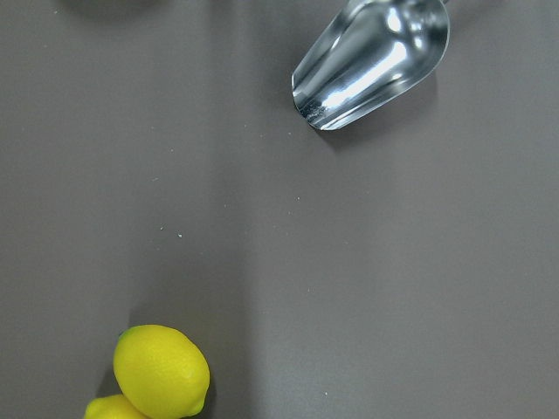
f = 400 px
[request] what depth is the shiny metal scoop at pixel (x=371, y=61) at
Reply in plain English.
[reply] The depth at the shiny metal scoop at pixel (x=371, y=61) is 0.359 m.
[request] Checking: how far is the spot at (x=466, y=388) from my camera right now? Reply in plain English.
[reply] The range from the camera to the spot at (x=466, y=388) is 0.363 m.
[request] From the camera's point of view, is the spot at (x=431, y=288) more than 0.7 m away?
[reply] No
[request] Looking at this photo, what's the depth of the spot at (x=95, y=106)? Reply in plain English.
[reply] Seen from the camera, the spot at (x=95, y=106) lies at a depth of 0.397 m.
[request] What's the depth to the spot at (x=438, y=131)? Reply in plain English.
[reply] The spot at (x=438, y=131) has a depth from the camera of 0.378 m.
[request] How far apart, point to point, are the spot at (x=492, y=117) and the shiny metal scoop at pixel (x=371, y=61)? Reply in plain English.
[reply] Measured point to point, the spot at (x=492, y=117) and the shiny metal scoop at pixel (x=371, y=61) are 0.126 m apart.
